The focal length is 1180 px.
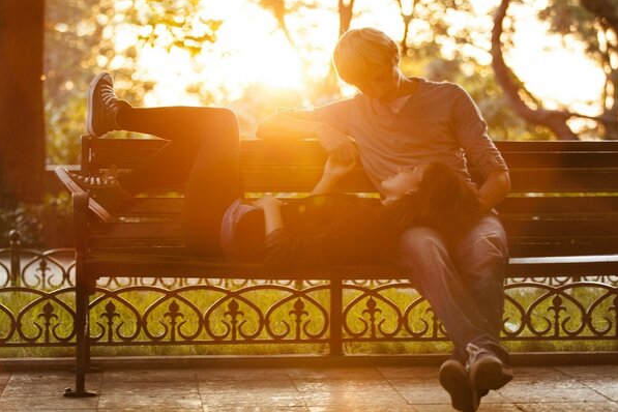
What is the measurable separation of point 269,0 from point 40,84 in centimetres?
326

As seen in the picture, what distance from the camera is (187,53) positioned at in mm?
9079

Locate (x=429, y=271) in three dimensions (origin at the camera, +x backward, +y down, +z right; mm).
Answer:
(-4398, 245, 447)

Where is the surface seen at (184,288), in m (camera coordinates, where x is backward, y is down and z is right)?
(-5.78, 0.40, -0.61)

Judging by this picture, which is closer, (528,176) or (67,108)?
(528,176)

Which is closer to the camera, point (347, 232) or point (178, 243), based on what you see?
point (347, 232)

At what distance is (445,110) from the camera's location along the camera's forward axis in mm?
5129

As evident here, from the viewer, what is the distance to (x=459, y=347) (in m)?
4.22

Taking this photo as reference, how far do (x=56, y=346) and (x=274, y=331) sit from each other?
1.31 metres

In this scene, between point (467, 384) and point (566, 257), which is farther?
point (566, 257)

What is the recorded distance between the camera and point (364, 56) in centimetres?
483

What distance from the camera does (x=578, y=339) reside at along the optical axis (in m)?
5.96

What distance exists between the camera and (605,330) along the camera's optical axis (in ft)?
20.9

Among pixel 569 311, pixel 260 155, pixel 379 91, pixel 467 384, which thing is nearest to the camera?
pixel 467 384

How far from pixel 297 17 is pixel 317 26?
0.40m

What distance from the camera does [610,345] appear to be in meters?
6.26

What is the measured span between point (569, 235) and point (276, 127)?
1571 millimetres

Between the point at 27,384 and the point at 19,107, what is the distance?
33.7ft

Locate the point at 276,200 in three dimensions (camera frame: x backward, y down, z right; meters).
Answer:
(-4.80, -0.02, -0.13)

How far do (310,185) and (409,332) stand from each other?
905mm

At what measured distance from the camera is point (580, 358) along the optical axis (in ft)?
19.4

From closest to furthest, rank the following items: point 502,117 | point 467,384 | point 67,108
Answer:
1. point 467,384
2. point 67,108
3. point 502,117

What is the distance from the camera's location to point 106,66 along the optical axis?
4307 cm
